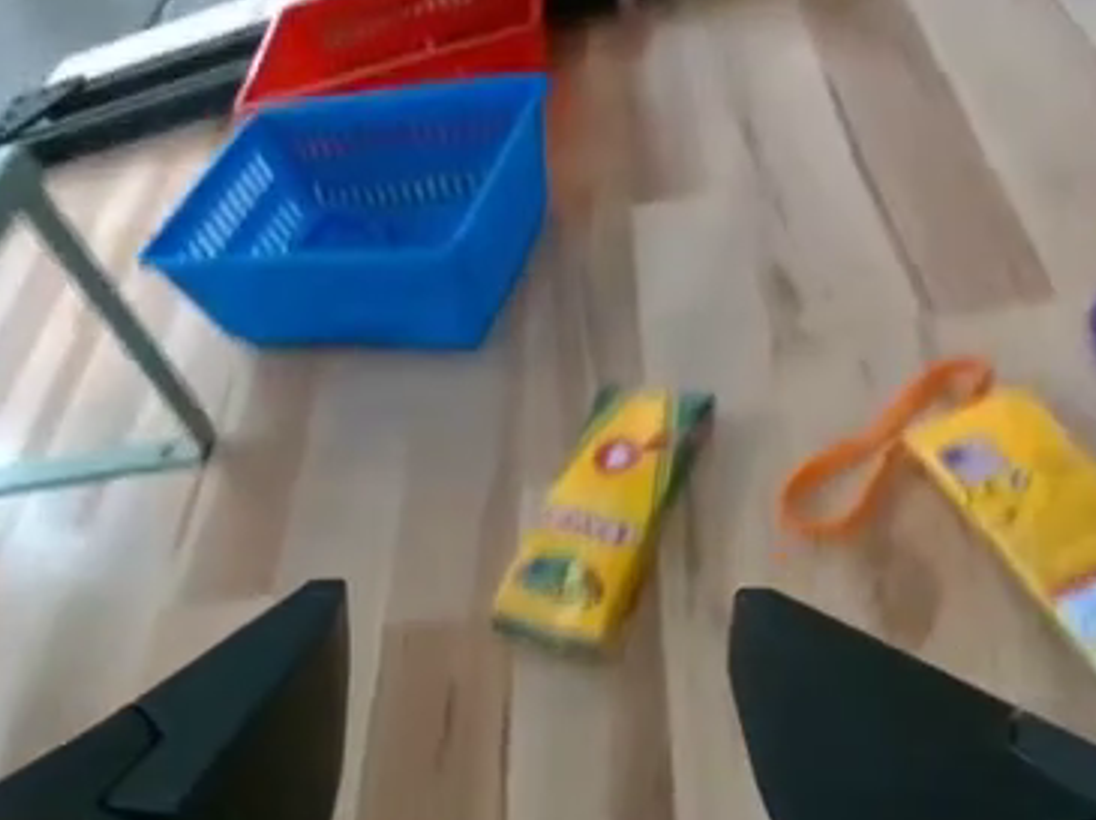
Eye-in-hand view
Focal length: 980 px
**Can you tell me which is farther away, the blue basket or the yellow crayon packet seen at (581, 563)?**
The blue basket

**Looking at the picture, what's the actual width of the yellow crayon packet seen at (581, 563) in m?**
0.037 metres

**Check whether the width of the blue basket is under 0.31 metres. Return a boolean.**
True

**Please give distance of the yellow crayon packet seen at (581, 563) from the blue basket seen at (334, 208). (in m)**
0.263 metres

